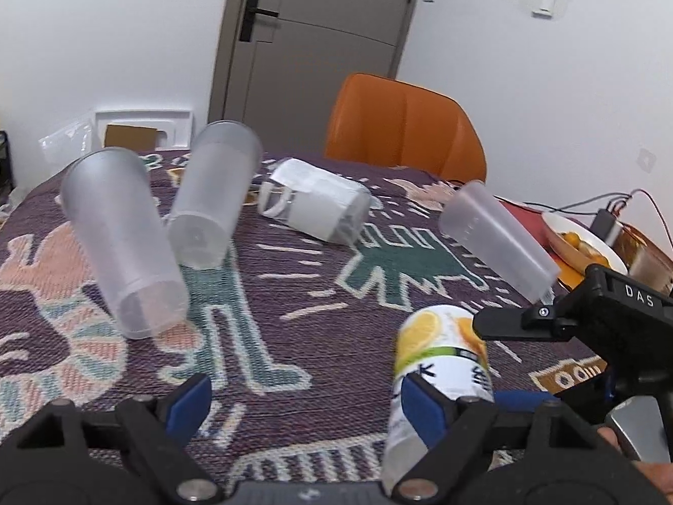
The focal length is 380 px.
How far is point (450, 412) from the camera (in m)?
0.104
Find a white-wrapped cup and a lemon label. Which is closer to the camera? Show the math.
White-wrapped cup: pixel (318, 200), depth: about 35.5 cm
Lemon label: pixel (442, 372), depth: about 19.0 cm
Depths: 19.0 < 35.5
Closer: lemon label
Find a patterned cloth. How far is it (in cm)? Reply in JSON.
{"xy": [313, 306], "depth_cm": 30.3}
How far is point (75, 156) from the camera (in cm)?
127.3
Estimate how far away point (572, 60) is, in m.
0.760
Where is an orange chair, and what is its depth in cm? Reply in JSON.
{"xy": [406, 129], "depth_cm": 88.8}
